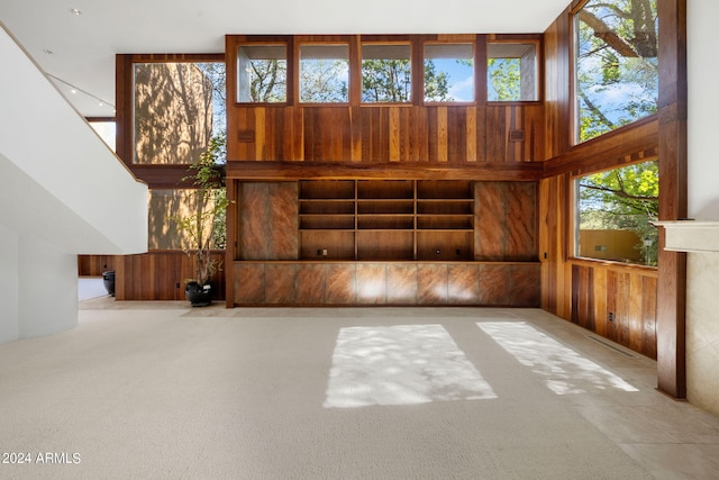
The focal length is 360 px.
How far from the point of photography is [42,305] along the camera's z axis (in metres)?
4.30

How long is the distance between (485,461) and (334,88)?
5.45m

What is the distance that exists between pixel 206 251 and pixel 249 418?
4.57 m

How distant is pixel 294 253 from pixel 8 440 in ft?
13.8

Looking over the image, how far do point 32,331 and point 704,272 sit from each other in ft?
21.5

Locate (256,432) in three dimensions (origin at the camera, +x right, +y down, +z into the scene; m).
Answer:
(-0.62, 1.17, 2.18)

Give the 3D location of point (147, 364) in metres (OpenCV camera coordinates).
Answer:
(-1.96, 1.15, 3.32)

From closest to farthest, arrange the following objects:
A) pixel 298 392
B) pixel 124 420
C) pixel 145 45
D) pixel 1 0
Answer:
pixel 124 420 → pixel 298 392 → pixel 1 0 → pixel 145 45

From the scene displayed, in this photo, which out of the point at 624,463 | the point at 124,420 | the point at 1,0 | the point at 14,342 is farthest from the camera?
the point at 1,0

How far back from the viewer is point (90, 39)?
19.2 feet

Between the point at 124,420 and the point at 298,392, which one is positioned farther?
the point at 298,392

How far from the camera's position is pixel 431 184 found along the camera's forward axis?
6387 mm

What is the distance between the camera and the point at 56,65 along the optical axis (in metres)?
6.75

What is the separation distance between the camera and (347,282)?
5.96 meters

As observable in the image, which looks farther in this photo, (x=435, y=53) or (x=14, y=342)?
(x=435, y=53)

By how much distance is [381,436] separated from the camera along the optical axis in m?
2.13

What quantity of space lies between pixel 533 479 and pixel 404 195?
502 centimetres

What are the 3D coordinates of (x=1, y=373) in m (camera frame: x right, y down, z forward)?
(-3.07, 1.15, 3.08)

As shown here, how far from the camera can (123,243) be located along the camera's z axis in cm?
409

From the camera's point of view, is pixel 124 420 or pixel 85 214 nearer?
pixel 124 420

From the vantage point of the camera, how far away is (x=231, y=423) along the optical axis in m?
2.28

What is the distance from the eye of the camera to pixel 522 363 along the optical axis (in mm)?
3354

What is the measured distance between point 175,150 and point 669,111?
687cm
